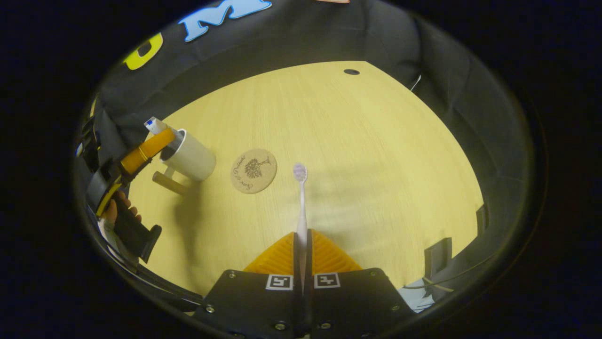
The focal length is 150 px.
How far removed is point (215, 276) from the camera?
0.21m

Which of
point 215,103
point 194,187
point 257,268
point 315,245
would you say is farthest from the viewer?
point 215,103

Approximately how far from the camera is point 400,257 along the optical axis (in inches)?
6.89

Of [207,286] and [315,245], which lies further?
[207,286]

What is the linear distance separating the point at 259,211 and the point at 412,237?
256 millimetres

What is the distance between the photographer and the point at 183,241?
0.24 metres

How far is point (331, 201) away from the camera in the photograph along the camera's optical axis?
234mm

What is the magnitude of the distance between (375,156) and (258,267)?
257mm

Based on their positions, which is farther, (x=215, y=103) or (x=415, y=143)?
(x=215, y=103)

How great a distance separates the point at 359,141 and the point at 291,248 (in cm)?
24.2

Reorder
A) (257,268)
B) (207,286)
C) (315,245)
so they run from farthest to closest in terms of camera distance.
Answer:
(207,286) → (315,245) → (257,268)

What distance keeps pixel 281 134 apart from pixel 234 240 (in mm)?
245

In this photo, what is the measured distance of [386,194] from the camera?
0.22 meters

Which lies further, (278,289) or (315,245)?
(315,245)

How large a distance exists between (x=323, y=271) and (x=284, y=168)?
21.4 centimetres

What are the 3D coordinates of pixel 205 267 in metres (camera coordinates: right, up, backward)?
(-0.176, -0.181, -0.216)

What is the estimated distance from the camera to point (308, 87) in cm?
35.9

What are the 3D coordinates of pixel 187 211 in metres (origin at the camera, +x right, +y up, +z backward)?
(-0.235, -0.066, -0.268)

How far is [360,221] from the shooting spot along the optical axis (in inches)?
8.41

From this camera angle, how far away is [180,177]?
1.001 feet

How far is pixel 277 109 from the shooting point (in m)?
0.34

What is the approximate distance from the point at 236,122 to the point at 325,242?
0.37 metres

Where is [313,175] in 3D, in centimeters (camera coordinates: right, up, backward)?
(2.7, 1.6, -25.5)
